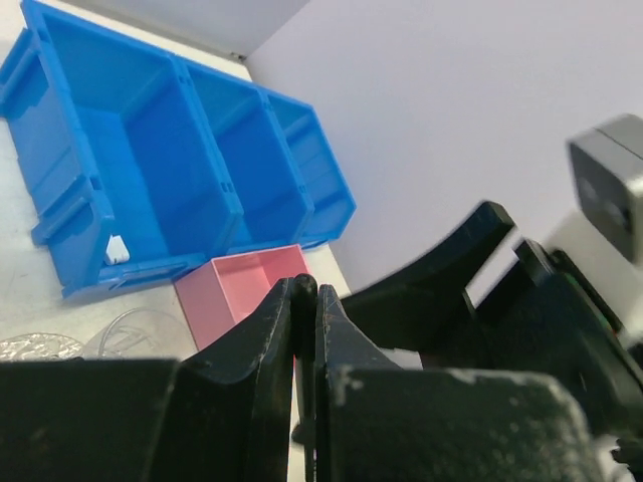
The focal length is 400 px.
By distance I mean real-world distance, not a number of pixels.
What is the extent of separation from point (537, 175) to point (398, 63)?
30.8 cm

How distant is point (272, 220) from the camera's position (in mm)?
579

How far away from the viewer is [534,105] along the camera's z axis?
61.8cm

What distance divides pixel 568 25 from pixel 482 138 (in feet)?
0.63

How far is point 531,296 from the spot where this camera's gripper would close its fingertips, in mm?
99

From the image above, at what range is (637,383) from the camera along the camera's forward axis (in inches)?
4.76

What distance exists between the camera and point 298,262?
0.56m

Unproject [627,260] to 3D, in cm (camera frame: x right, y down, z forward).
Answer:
(11.9, 0.6, 15.0)

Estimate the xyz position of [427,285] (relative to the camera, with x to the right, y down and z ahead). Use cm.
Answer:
(5.6, 2.1, 20.3)

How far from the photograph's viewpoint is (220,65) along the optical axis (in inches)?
29.95

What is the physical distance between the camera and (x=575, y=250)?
0.563 feet

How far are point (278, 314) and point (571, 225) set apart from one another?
14.6 cm

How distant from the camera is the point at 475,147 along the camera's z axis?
66.7cm

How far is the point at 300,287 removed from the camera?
0.13 meters

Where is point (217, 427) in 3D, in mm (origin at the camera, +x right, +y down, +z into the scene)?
(-11, 20, 43)

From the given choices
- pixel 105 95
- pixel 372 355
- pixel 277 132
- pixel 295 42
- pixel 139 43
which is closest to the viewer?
pixel 372 355

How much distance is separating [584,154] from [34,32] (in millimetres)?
395

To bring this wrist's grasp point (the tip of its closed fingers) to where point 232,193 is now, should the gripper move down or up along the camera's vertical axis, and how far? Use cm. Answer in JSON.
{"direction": "up", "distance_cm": 7.4}

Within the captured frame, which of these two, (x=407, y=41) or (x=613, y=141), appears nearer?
(x=613, y=141)

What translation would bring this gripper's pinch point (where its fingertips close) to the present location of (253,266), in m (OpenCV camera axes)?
(-0.089, 0.013, 0.420)

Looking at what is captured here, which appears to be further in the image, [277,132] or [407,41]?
[407,41]

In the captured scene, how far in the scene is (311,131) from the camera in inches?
27.78

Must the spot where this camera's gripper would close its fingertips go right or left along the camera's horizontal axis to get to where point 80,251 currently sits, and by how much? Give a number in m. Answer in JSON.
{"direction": "left", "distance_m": 0.193}

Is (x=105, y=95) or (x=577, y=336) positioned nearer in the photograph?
(x=577, y=336)

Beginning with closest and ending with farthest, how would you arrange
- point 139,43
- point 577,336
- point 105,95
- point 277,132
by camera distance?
point 577,336
point 139,43
point 105,95
point 277,132

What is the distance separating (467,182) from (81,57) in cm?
57.8

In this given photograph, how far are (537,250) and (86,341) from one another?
14.58 inches
